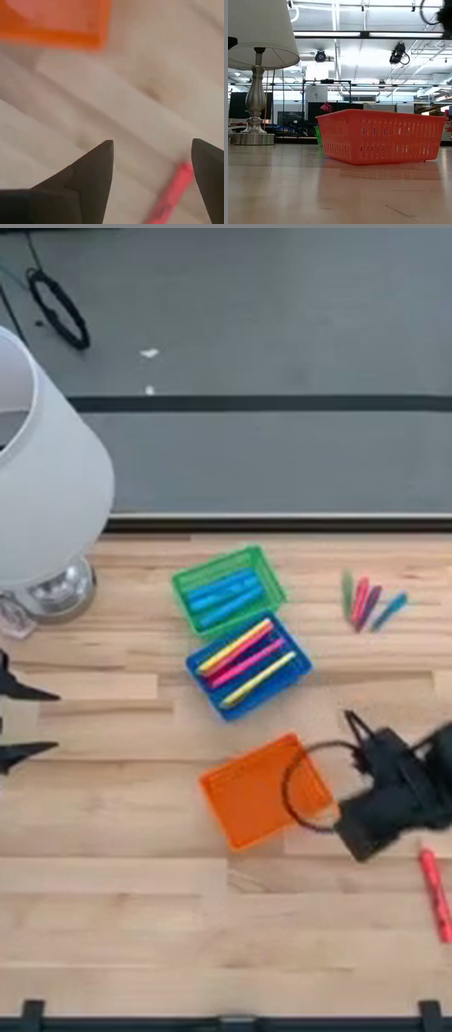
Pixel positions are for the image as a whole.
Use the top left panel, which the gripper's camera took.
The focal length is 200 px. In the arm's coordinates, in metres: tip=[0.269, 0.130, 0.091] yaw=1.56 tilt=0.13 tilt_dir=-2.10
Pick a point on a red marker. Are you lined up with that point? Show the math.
Red marker: at (170, 194)
Where the gripper would land: (157, 102)
Gap right in the picture: about 0.018 m
Gap up in the picture: about -0.103 m
Picture right, in the arm's axes = (cos(yaw), sin(yaw)) = (cos(1.56), sin(1.56)) = (0.011, 1.000)
Picture up, in the arm's axes = (-sin(yaw), cos(yaw)) = (-1.000, 0.011)
Move = gap right * picture right + gap up * picture up = 0.018 * (0.011, 1.000) + (-0.103) * (-1.000, 0.011) = (0.103, 0.017) m
Target = tip + move = (0.269, 0.130) + (0.103, 0.017) = (0.372, 0.147) m
Distance to move = sqrt(0.103^2 + 0.017^2) = 0.104 m
Lined up (within 0.02 m)? 0.104 >= 0.02, so no
